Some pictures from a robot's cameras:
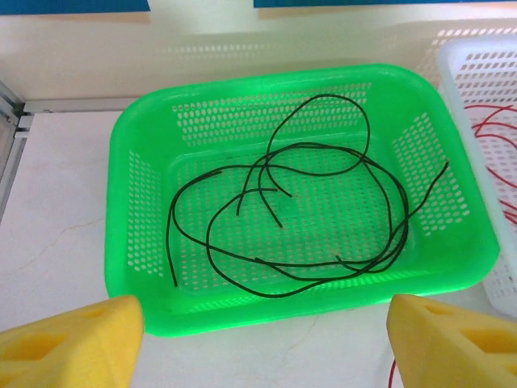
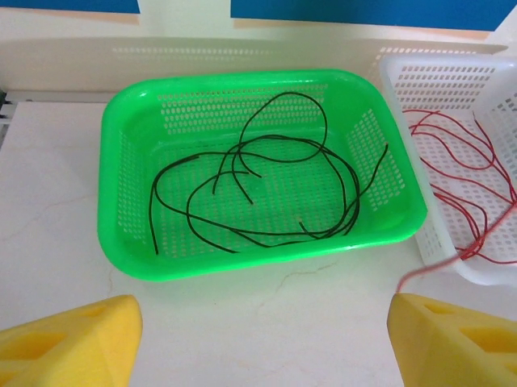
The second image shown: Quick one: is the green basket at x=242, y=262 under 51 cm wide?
yes
